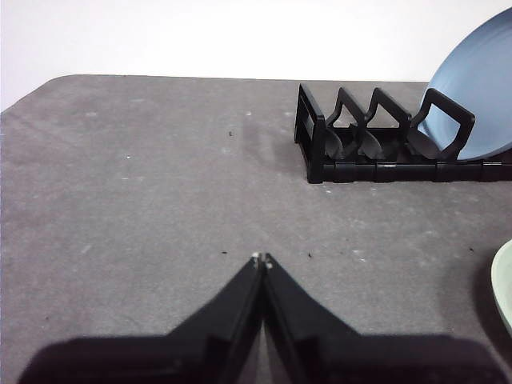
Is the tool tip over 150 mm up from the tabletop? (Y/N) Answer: N
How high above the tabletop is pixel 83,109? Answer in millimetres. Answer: 0 mm
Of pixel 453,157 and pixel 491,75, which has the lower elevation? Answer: Pixel 453,157
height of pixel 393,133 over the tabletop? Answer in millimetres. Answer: 16 mm
